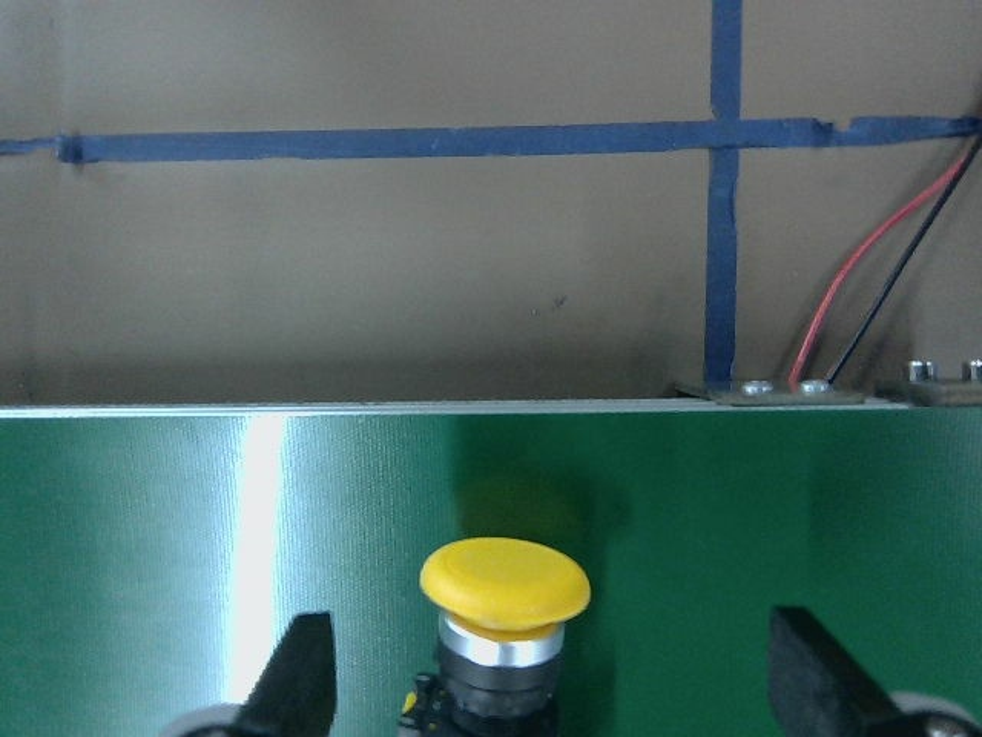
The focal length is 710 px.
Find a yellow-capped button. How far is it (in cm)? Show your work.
Pixel: (499, 584)
Edges: (422, 586), (588, 586)
Span in pixels = 588 − 422 = 166 px
True span ≈ 4.0 cm
Depth = focal length × true span ÷ span in pixels = 710 × 4.0 ÷ 166 = 17.1 cm
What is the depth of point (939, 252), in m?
0.241
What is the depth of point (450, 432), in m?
0.187
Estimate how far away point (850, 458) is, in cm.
17.8
